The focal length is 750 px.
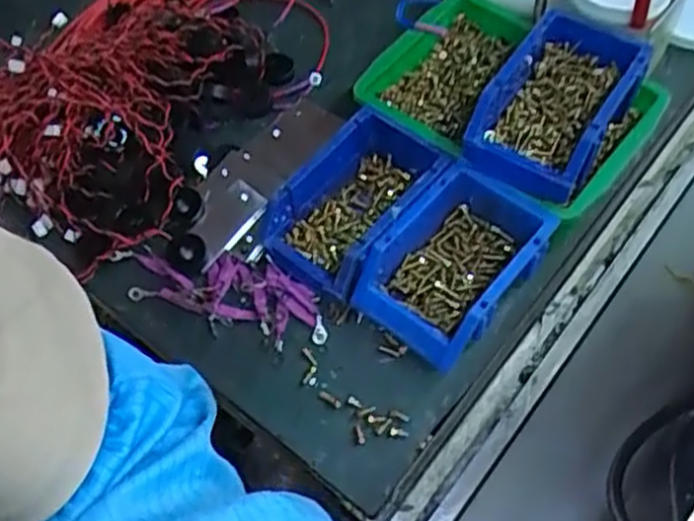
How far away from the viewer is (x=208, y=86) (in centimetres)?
77.1

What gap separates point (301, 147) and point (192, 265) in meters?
0.177

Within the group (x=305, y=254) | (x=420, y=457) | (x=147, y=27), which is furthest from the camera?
(x=147, y=27)

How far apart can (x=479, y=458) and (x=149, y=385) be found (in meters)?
0.398

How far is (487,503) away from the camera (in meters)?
0.615

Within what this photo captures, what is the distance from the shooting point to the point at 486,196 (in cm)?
67.4

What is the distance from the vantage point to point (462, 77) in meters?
0.785

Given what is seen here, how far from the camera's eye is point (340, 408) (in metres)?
0.629

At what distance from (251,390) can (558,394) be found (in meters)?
0.272

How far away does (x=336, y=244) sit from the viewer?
693 mm

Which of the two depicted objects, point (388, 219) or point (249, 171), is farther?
point (249, 171)

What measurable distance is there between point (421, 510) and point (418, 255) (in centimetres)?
21.7

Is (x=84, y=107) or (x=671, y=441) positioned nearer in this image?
(x=671, y=441)

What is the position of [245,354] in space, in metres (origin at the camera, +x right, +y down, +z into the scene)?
(-0.089, 0.083, 0.662)

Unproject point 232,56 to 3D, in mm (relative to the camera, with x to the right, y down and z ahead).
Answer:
(-122, -217, 799)

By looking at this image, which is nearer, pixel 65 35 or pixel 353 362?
pixel 353 362

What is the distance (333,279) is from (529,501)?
0.246 metres

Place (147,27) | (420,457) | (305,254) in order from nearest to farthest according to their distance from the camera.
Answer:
1. (420,457)
2. (305,254)
3. (147,27)

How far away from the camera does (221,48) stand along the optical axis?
77.1cm

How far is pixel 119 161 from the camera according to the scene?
718mm

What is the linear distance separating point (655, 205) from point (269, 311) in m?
0.408

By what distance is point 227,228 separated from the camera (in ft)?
2.337

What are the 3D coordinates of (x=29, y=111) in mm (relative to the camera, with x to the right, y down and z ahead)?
(-289, -135, 685)
